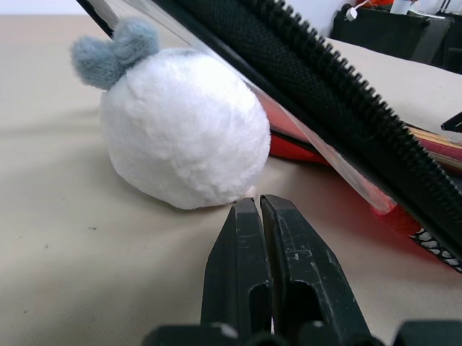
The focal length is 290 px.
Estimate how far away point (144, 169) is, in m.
0.123
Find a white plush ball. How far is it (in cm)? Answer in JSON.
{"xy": [181, 130], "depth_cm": 11.2}
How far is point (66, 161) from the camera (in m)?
0.170
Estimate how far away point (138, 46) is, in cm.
11.4
